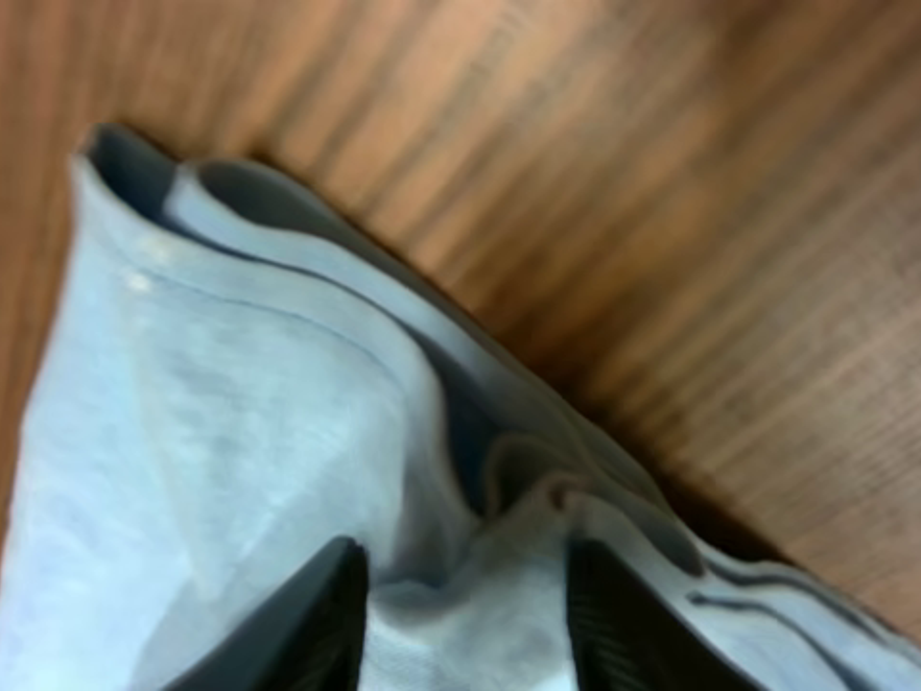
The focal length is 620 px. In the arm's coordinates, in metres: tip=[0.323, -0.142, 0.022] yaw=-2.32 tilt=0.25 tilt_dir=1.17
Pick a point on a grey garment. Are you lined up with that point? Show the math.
Grey garment: at (281, 405)
Where the gripper would land: (479, 521)
Error right in the picture ≈ -0.039 m
Error up in the picture ≈ 0.010 m
Picture right, in the arm's axes = (cos(yaw), sin(yaw)) = (cos(-2.32), sin(-2.32)) = (-0.681, -0.732)
Picture up, in the arm's axes = (-sin(yaw), cos(yaw)) = (0.732, -0.681)
Move = error right × picture right + error up × picture up = -0.039 × (-0.681, -0.732) + 0.010 × (0.732, -0.681) = (0.034, 0.022) m
New position = tip + move = (0.323, -0.142) + (0.034, 0.022) = (0.357, -0.120) m
Length of the move = √(0.034² + 0.022²) = 0.040 m
Lined up (within 0.02 m)? 0.040 ≥ 0.02, so no
